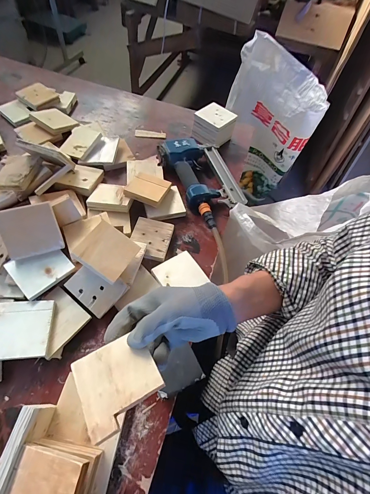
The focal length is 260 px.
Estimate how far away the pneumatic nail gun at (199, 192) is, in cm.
65.7
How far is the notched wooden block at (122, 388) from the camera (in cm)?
28.9
